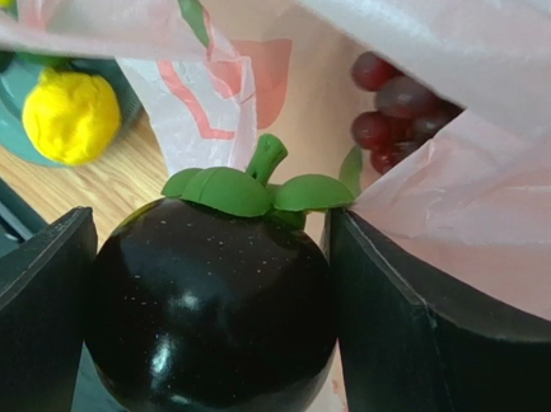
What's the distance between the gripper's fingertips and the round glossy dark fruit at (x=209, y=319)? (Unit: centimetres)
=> about 3.7 centimetres
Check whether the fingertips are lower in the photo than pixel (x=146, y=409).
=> no
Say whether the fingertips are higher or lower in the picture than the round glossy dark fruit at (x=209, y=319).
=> higher
